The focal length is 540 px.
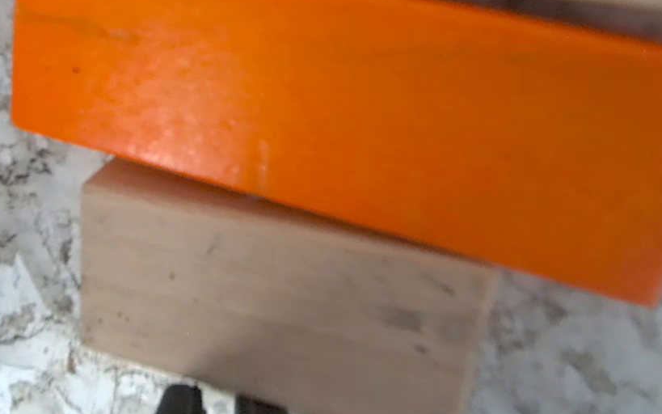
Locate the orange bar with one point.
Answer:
(373,116)

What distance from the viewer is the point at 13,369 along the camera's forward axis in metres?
0.11

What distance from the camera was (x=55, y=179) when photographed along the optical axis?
0.303 feet

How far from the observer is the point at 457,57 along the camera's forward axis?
0.07 meters

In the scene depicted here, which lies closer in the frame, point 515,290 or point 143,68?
point 143,68

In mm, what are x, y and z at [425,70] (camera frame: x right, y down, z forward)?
(11, -15, 67)

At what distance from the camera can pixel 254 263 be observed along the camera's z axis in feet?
0.26

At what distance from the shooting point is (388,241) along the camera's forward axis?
0.08 metres

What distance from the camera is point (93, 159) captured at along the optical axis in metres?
0.09

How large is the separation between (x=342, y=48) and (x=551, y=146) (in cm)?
2.6

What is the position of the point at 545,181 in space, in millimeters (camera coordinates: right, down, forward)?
(24, -4, 72)

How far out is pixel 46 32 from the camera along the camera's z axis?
6.7 cm

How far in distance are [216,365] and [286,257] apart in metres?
0.02

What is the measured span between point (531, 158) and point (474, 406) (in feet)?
0.16

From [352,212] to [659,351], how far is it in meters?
0.05

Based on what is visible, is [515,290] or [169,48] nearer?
[169,48]

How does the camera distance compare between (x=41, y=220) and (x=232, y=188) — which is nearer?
(x=232, y=188)

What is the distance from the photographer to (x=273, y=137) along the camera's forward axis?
0.234ft
